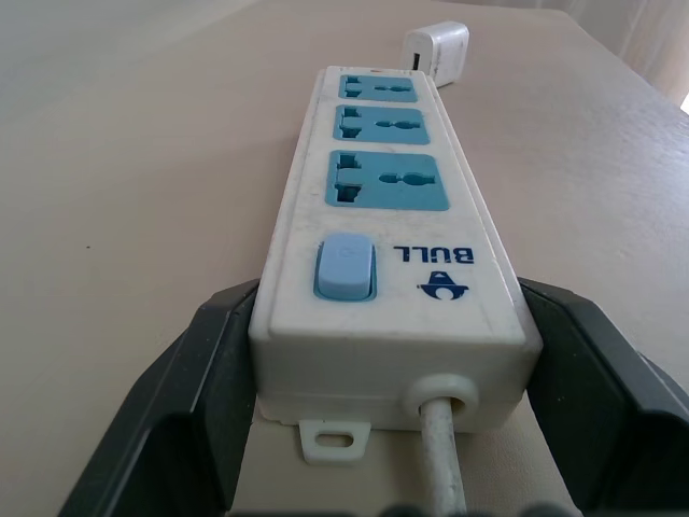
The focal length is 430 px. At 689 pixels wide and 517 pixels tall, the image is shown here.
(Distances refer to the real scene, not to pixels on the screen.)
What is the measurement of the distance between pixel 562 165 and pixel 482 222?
12.5 cm

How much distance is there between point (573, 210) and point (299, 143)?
4.52 inches

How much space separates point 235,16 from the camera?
15.50 inches

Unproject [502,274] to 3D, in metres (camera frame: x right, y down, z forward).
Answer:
(0.034, 0.003, 0.092)

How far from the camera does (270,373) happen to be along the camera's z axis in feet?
0.28

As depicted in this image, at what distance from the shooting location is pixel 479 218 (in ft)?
0.35

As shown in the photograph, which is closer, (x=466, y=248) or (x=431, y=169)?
(x=466, y=248)

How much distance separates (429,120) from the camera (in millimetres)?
156

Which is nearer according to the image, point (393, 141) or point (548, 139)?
point (393, 141)

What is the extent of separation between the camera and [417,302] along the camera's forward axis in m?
0.08

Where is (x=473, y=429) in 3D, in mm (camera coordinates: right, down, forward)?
(28, 37, 93)

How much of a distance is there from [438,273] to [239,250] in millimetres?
75

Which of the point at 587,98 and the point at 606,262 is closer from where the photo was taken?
the point at 606,262

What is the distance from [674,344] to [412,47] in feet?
0.70

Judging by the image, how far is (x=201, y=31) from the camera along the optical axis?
1.138ft

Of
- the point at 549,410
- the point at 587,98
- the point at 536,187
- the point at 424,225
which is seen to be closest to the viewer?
the point at 549,410

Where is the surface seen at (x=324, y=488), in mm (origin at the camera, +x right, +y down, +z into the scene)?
(-4, 48, 89)

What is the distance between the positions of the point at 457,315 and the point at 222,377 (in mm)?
44

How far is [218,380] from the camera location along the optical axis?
0.07m

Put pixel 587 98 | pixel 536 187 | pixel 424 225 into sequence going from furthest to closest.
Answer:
pixel 587 98
pixel 536 187
pixel 424 225

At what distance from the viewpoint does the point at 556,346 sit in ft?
0.25

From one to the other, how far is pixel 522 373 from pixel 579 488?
21 mm

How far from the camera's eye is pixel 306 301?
82 mm
